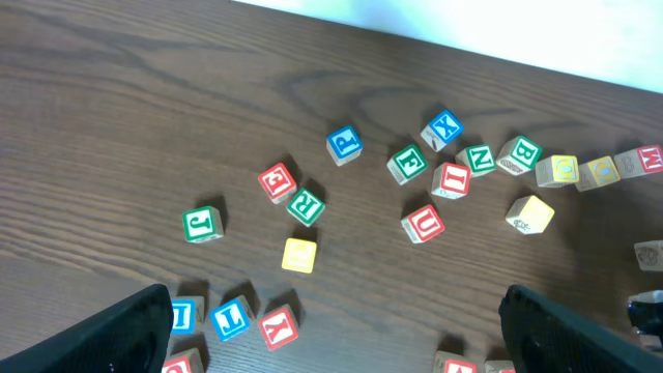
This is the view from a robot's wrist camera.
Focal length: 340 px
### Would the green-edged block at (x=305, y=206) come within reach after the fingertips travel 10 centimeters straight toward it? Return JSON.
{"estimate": false}

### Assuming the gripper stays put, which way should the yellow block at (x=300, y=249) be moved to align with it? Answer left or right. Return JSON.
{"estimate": "right"}

